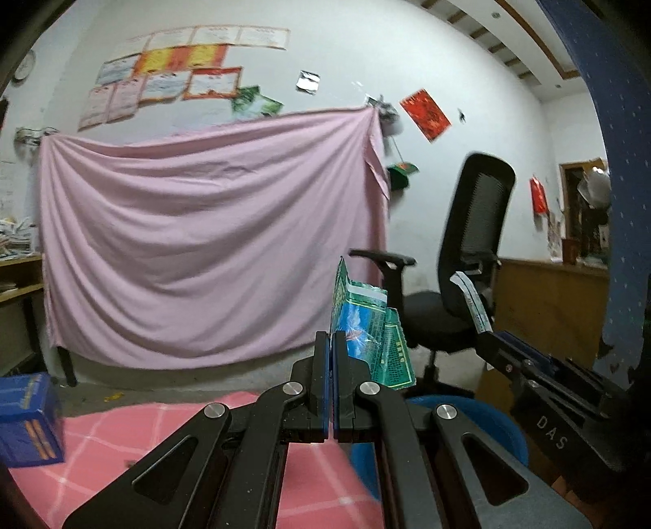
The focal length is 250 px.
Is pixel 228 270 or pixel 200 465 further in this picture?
pixel 228 270

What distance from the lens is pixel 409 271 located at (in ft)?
4.27

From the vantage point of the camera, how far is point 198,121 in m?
0.86

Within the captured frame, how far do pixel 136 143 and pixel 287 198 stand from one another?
2.513 feet

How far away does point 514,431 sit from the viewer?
24.0 cm

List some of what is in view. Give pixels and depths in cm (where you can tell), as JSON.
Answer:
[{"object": "blue basin", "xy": [483, 424]}, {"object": "pink checked cloth", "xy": [134, 440]}, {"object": "pink sheet", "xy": [204, 244], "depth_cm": 90.3}, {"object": "blue box", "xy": [29, 419]}]

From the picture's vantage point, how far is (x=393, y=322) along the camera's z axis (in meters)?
0.14

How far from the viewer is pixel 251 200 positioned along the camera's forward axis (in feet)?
3.16

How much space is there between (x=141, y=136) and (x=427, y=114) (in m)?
1.62

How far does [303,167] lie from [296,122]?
228 millimetres

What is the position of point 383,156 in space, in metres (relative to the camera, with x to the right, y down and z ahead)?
(0.279, -0.580, 1.109)

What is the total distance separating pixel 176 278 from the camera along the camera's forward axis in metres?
0.89

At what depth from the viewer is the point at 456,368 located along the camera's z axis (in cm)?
126.8

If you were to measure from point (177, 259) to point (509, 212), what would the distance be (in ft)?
7.55

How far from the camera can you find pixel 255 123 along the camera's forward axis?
36.63 inches

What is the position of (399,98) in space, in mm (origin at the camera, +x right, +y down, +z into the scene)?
(438, -1061, 1183)

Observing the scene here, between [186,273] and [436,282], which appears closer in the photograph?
[186,273]

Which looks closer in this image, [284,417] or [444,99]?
[284,417]
